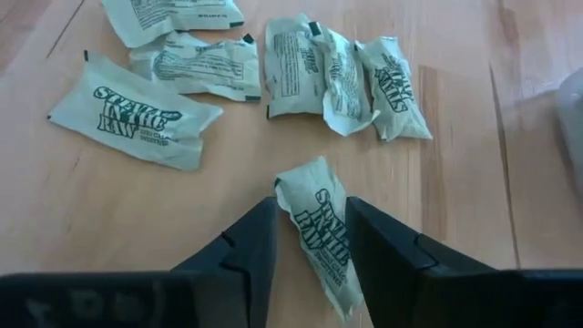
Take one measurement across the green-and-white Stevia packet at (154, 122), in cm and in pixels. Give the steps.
Real span: about 5.4 cm
Opposite edges: (74, 87), (202, 144)
Span in the image = sqrt((202 - 74)^2 + (144 - 87)^2) = 140 px
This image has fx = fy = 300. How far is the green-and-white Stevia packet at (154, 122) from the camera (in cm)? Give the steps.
Depth = focal length * real span / span in the image = 300 * 5.4 / 140 = 11.6 cm
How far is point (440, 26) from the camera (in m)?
0.169
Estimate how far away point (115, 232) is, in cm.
10.0
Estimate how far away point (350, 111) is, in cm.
12.7
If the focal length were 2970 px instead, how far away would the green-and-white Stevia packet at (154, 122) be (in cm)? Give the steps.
Depth = focal length * real span / span in the image = 2970 * 5.4 / 140 = 114.6 cm
